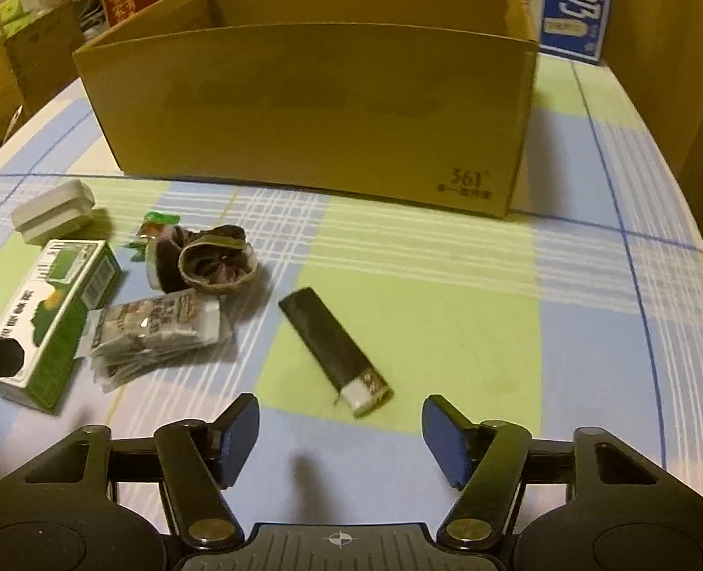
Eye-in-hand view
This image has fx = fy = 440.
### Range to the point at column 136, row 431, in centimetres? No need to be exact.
roughly 20 cm

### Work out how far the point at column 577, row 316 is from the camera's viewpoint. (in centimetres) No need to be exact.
roughly 24 cm

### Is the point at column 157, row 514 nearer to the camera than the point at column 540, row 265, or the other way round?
the point at column 157, row 514

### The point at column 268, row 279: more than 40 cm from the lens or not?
no

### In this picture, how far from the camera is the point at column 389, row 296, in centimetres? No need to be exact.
roughly 26 cm

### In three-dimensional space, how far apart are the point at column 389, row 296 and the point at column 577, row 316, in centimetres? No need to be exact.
roughly 12 cm

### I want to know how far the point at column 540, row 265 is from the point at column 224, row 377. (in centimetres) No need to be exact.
roughly 21 cm

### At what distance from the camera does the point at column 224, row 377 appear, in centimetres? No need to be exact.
roughly 23 cm

